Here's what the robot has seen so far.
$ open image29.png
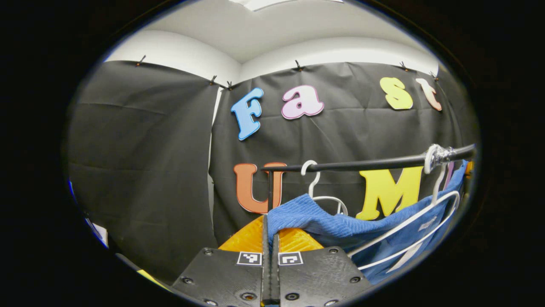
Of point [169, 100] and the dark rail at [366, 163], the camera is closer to the dark rail at [366, 163].
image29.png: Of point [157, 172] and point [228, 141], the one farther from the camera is point [228, 141].
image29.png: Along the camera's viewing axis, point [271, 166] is 0.39 meters out.
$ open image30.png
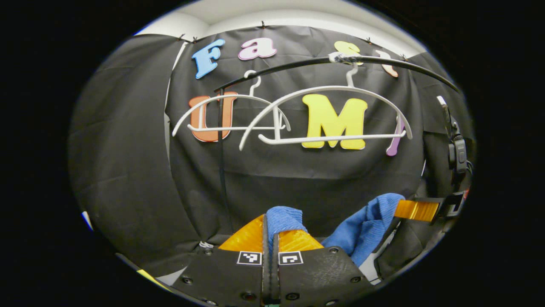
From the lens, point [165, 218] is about 0.60 meters away.
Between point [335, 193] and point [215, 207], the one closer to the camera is point [335, 193].
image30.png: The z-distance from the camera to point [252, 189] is 0.68 meters.
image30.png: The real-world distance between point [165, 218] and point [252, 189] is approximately 0.67 meters.
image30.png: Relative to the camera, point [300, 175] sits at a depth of 0.65 meters.
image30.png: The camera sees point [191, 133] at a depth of 0.64 meters.
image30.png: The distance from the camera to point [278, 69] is 0.24 meters.
